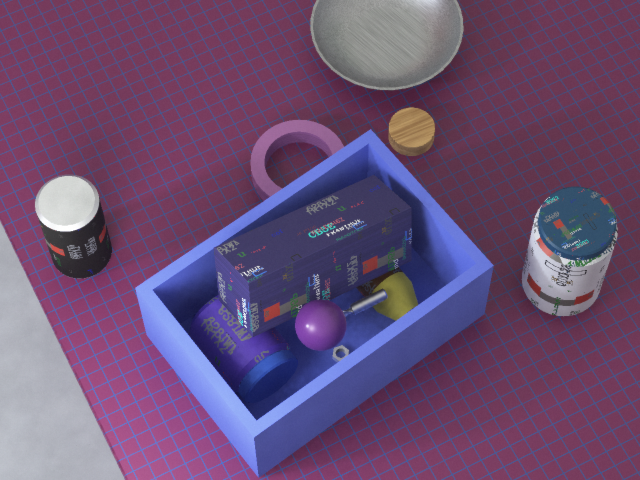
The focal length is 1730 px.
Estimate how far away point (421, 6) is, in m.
2.013
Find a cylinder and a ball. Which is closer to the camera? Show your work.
Cylinder: at (411, 131), depth: about 192.8 cm
Ball: at (320, 325), depth: about 171.5 cm
Comparison: 171.5 < 192.8
Answer: ball
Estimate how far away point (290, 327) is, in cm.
184.2
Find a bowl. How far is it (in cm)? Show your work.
Pixel: (387, 39)
Opposite edges: (314, 45), (459, 45)
Size in the image = 459 - 314 = 145 px
Actual size: about 16.4 cm
Depth = focal length * actual size / size in the image = 1730 * 16.4 / 145 = 195.7 cm
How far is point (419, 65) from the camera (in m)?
1.983
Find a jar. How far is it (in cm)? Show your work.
Pixel: (242, 352)
Opposite edges: (208, 301), (278, 389)
Size in the image = sqrt((278 - 208)^2 + (389 - 301)^2) = 112 px
Actual size: about 11.9 cm
Depth = focal length * actual size / size in the image = 1730 * 11.9 / 112 = 183.8 cm
